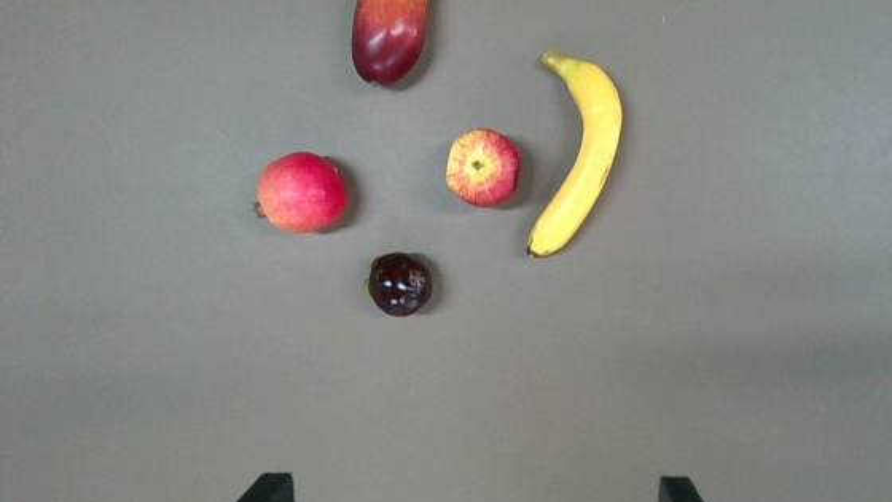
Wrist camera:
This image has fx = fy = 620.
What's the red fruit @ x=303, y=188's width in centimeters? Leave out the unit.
7.9
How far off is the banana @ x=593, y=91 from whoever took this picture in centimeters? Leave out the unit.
55.5
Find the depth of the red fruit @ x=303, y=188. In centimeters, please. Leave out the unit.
55.8
